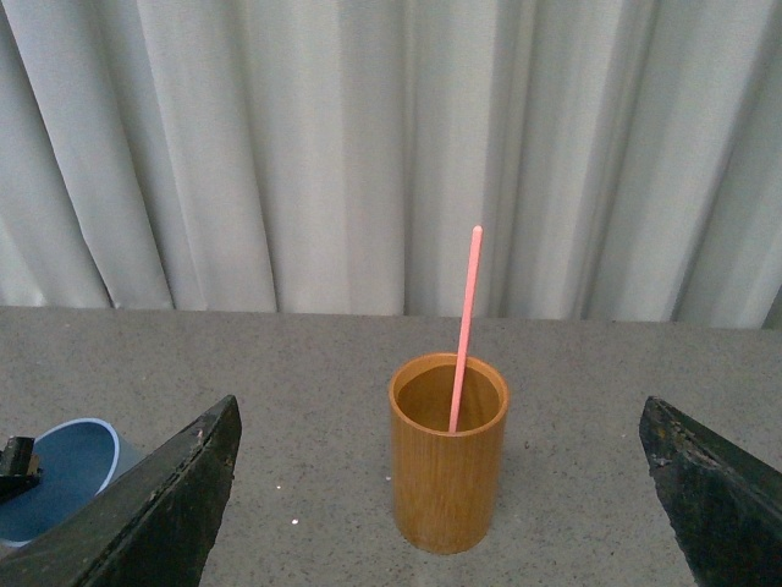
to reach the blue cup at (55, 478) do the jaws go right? no
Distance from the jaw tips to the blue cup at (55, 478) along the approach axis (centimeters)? 15 centimeters
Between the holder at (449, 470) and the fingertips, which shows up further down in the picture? the holder at (449, 470)
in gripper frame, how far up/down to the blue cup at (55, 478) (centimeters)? 20 centimeters down
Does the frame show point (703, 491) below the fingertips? yes
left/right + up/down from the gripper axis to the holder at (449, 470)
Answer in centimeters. 3 centimeters to the right, 18 centimeters down
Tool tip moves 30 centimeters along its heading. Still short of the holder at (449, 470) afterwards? no
